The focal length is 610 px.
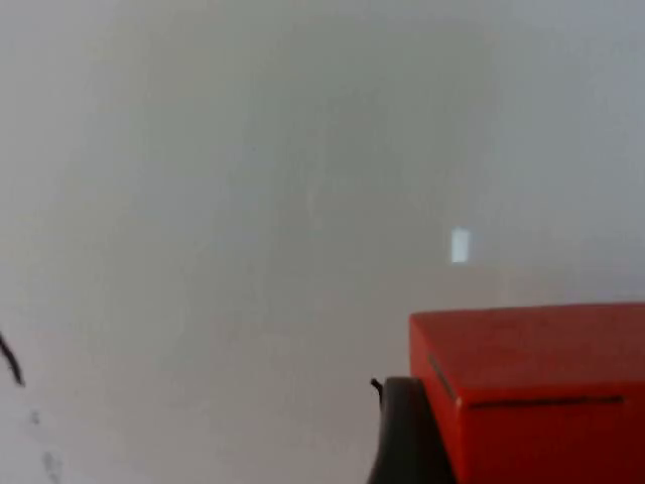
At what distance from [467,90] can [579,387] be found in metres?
0.10

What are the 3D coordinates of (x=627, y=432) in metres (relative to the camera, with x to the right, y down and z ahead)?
(0.040, 0.023, 0.082)

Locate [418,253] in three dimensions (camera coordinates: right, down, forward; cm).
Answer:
(2.6, -0.2, 16.2)

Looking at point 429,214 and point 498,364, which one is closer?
point 498,364

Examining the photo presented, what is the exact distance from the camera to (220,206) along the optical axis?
6.33 inches

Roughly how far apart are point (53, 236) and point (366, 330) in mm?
86

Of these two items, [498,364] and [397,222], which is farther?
[397,222]

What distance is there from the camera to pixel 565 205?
0.524 ft

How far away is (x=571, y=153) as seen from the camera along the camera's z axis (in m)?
0.16

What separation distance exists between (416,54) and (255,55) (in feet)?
0.13

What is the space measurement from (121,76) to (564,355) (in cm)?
12.4

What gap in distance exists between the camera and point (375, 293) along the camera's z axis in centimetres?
16.4

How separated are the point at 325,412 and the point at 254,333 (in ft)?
0.10

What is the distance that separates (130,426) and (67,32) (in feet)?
0.34

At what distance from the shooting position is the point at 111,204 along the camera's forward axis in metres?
0.16

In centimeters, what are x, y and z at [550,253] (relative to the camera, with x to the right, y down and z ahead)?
(6.0, -0.2, 16.1)

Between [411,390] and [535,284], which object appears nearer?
[411,390]

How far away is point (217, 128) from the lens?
158 mm

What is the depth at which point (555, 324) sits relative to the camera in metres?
0.11

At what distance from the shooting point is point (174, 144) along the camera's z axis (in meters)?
0.16

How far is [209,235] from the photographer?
0.531 feet
